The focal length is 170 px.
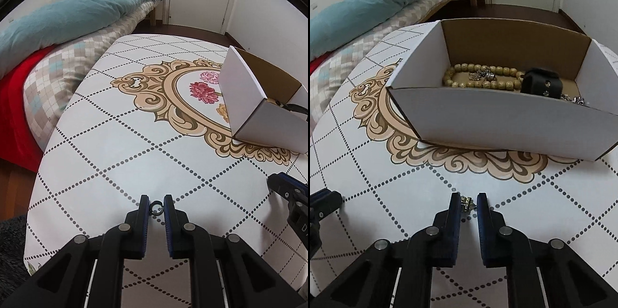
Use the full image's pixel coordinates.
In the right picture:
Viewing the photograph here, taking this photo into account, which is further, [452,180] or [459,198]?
[452,180]

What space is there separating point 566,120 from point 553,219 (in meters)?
0.078

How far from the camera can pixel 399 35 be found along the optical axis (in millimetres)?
288

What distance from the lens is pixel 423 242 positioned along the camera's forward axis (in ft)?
0.214

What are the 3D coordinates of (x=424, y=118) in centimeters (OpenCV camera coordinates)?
(-3.0, -2.7, 12.1)

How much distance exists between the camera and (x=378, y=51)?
0.270 metres

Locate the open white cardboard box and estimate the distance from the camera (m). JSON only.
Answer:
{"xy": [513, 128], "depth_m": 0.112}

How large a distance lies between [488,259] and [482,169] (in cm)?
8.5

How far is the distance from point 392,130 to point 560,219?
0.183m

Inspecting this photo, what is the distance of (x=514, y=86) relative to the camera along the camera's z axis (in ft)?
0.555

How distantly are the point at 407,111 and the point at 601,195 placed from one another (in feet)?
0.598

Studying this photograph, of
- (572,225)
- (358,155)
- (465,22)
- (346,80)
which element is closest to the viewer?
(572,225)

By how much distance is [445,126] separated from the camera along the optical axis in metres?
0.127

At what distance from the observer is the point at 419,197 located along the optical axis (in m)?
0.135

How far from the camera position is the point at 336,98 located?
8.69 inches

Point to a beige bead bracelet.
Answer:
(483, 78)

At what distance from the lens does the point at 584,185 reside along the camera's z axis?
119mm

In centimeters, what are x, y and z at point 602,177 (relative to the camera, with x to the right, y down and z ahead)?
(13.2, 2.2, 11.9)

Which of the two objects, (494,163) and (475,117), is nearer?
(475,117)

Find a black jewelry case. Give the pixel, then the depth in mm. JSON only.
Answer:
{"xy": [542, 86], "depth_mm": 82}
